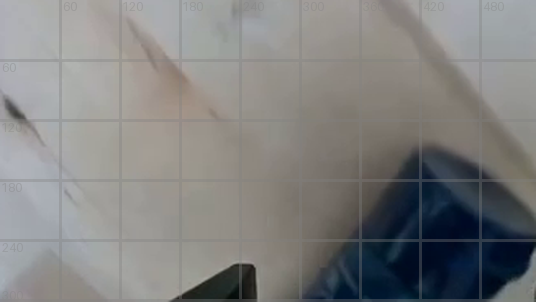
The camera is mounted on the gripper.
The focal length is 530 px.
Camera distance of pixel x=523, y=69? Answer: around 10.4 cm
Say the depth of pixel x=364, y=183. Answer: around 11.5 cm
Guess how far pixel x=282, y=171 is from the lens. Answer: around 11.7 cm
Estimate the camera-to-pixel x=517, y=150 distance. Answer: around 10.7 cm
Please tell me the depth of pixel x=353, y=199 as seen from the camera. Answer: around 11.6 cm
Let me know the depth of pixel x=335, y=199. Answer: around 11.7 cm
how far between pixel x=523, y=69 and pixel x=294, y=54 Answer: around 4.7 cm
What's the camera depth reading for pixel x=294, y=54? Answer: around 11.2 cm
